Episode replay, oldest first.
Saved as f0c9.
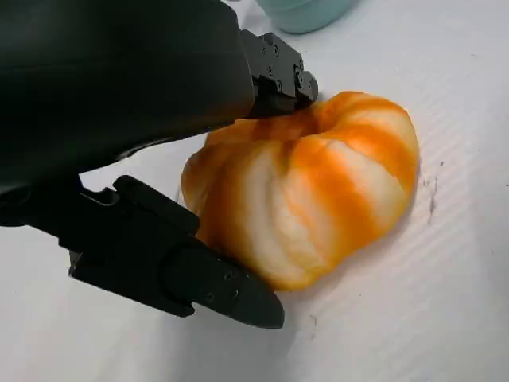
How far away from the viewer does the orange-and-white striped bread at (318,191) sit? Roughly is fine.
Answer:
0.11 m
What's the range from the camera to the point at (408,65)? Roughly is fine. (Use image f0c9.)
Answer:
0.17 m
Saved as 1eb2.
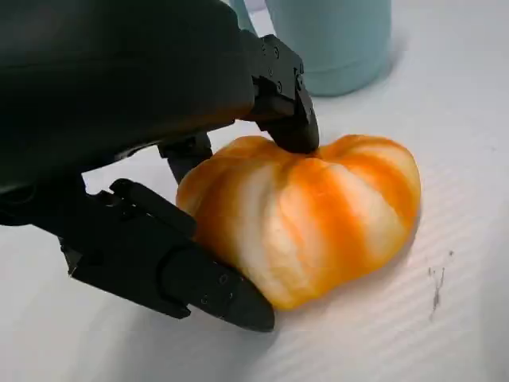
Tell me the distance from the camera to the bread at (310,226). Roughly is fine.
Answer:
0.11 m
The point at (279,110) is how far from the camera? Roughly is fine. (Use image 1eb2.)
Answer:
0.12 m
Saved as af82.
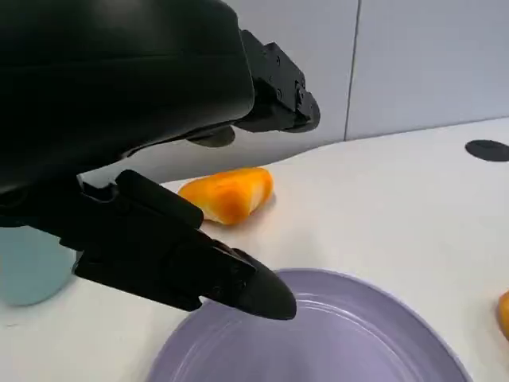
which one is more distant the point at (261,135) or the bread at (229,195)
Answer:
the point at (261,135)
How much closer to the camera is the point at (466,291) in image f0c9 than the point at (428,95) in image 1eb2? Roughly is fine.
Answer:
0.07 m
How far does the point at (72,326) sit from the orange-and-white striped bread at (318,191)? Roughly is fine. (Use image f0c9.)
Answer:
0.18 m
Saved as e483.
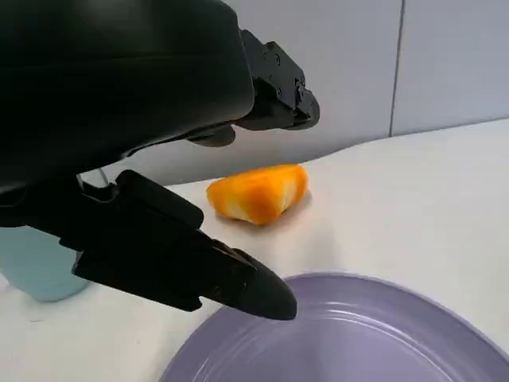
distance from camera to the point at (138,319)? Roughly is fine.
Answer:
0.25 m
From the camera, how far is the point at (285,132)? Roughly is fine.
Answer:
0.42 m
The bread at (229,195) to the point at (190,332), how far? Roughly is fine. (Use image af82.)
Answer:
0.13 m
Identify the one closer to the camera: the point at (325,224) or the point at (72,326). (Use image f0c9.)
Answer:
the point at (325,224)
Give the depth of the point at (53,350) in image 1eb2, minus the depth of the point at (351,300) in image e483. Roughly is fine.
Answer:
-0.06 m
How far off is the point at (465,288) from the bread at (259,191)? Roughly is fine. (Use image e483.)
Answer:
0.18 m
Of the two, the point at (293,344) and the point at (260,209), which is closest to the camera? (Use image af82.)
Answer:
the point at (293,344)
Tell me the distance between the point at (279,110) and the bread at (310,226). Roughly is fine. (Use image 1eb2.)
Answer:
0.05 m
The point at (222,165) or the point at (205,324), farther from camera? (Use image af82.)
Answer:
the point at (222,165)
